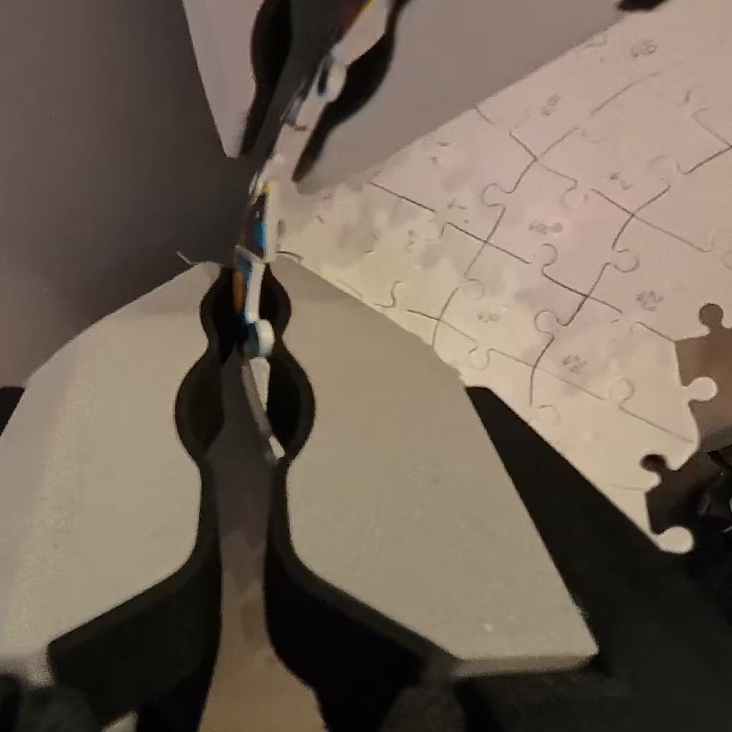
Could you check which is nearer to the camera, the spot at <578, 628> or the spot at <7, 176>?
the spot at <578, 628>
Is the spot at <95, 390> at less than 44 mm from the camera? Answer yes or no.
no
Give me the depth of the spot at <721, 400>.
339 mm
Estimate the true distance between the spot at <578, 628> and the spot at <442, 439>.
26 mm
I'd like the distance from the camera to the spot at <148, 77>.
138 mm
